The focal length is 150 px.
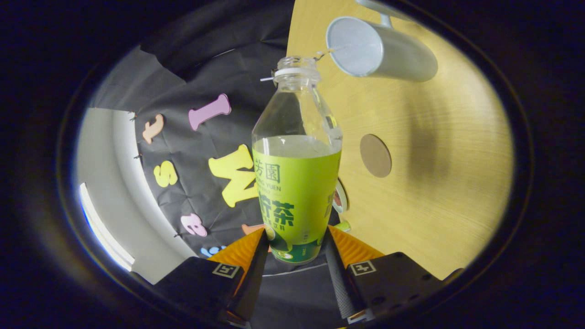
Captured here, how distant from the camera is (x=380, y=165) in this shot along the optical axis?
0.30m

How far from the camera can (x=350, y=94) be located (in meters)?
0.29

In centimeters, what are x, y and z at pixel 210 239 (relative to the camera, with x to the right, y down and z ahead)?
(-68.3, 65.4, 87.7)

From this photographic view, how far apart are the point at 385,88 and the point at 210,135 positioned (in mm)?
858

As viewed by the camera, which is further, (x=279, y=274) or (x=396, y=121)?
(x=279, y=274)

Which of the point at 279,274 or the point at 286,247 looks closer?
the point at 286,247

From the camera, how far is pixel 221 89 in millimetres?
668

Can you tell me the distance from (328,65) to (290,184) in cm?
40.9

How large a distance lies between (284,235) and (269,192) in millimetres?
44

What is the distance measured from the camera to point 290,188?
84 mm

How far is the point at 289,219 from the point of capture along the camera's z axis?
94 mm

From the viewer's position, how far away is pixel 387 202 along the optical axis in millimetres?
312

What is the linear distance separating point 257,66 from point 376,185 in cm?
90.7

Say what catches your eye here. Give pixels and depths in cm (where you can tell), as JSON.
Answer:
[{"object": "bottle", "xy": [296, 183], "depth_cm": 8.3}, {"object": "table", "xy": [434, 192]}, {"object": "coaster", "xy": [375, 155], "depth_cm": 30.8}, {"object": "cup", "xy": [382, 47]}]

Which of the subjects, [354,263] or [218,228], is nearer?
[354,263]

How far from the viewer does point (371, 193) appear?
1.287 ft

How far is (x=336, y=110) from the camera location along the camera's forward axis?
41.5 cm

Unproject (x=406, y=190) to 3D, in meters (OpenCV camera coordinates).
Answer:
(0.217, 0.052, 0.229)
